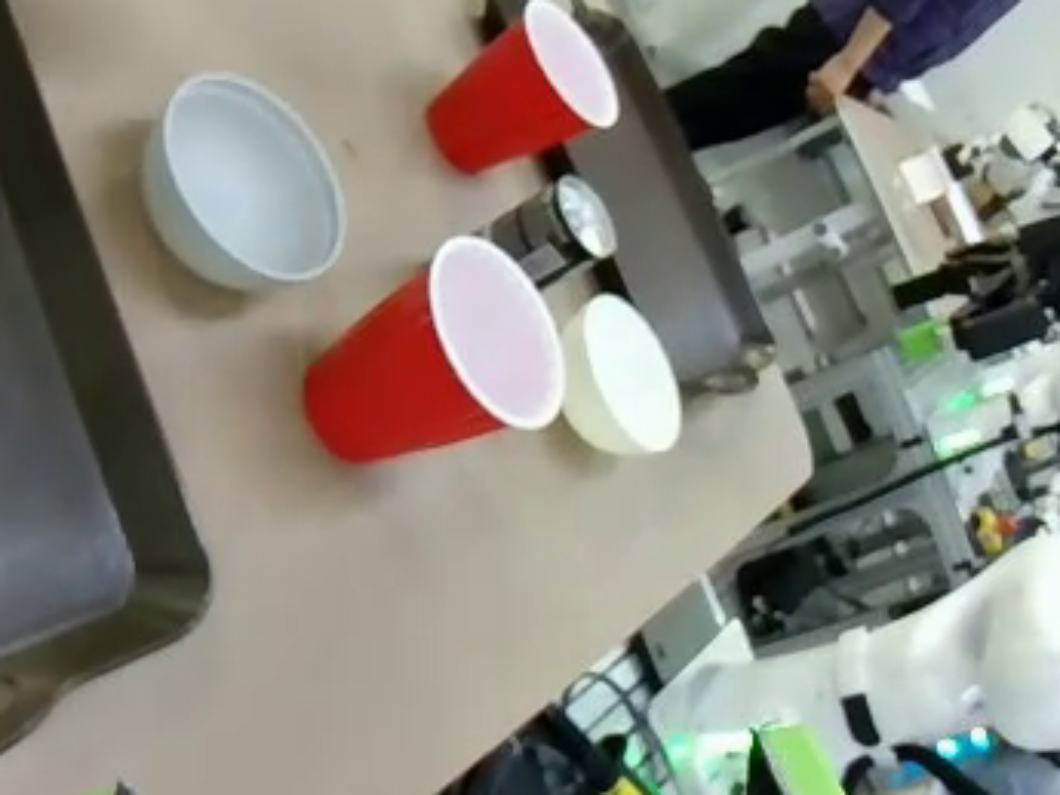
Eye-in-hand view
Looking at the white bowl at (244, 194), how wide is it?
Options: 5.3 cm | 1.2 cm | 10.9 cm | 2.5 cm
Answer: 10.9 cm
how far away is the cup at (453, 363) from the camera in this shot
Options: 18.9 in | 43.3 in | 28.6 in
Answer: 18.9 in
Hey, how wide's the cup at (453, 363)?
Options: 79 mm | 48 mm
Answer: 79 mm
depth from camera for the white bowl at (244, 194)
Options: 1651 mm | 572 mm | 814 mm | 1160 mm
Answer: 572 mm
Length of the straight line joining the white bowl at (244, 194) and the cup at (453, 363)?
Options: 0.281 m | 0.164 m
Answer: 0.164 m
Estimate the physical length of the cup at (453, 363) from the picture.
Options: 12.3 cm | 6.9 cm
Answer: 12.3 cm
